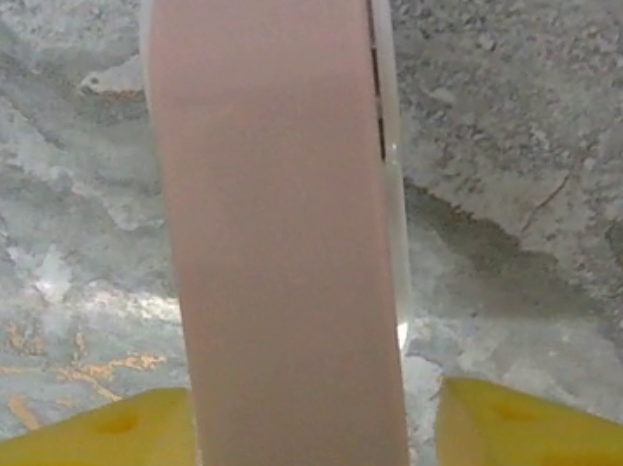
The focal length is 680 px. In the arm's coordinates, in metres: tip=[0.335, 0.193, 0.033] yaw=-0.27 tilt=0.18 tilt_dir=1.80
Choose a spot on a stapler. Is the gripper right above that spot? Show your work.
Stapler: at (281, 262)
Going straight down, the gripper lands at: (317, 415)
Error right in the picture: about -0.002 m
Error up in the picture: about 0.032 m
Picture right, in the arm's axes = (cos(yaw), sin(yaw)) = (cos(-0.27), sin(-0.27)) = (0.964, -0.267)
Picture up, in the arm's axes = (-sin(yaw), cos(yaw)) = (0.267, 0.964)
Move = error right * picture right + error up * picture up = -0.002 * (0.964, -0.267) + 0.032 * (0.267, 0.964) = (0.007, 0.031) m
New position = tip + move = (0.335, 0.193) + (0.007, 0.031) = (0.342, 0.224) m
Distance to move = sqrt(0.007^2 + 0.031^2) = 0.032 m
Lined up (within 0.02 m)? 0.032 >= 0.02, so no
